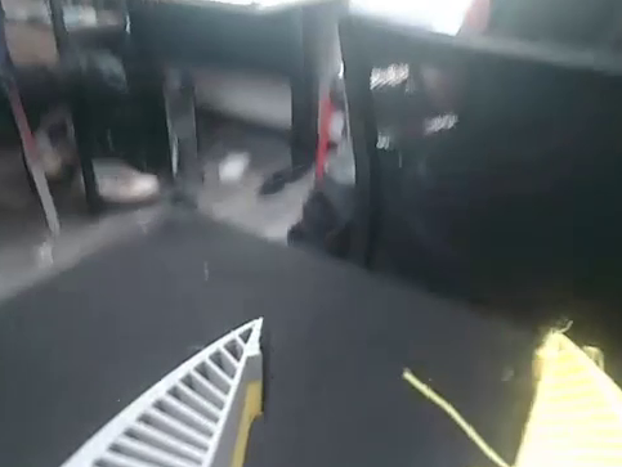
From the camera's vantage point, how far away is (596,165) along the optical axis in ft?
1.75

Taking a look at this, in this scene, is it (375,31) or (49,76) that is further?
(49,76)

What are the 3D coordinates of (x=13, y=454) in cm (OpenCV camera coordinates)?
(-16.4, 12.2, 33.1)

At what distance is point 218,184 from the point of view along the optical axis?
7.573 feet

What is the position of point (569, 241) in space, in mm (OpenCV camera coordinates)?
(265, 8, 592)

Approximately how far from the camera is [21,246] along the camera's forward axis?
1.89 meters

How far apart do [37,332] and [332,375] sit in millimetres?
209

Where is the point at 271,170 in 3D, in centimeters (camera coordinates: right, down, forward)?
(-16.5, -26.1, 242.5)

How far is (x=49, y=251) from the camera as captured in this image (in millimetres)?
1859

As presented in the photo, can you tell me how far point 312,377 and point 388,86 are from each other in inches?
13.53

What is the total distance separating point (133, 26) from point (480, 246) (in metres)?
1.86

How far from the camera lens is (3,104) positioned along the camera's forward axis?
164.6cm

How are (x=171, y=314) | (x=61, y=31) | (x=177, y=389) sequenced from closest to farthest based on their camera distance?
(x=177, y=389) < (x=171, y=314) < (x=61, y=31)

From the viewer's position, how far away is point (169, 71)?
7.293ft

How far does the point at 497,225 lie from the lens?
2.047ft

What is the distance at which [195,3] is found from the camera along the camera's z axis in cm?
208.8

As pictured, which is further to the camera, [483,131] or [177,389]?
[483,131]

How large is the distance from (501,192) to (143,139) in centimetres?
193.1

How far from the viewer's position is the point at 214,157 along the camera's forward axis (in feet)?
8.29

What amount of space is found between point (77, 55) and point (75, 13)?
18.4 cm

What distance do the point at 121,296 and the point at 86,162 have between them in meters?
1.71

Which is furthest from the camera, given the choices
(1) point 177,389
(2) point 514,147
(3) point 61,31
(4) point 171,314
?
(3) point 61,31
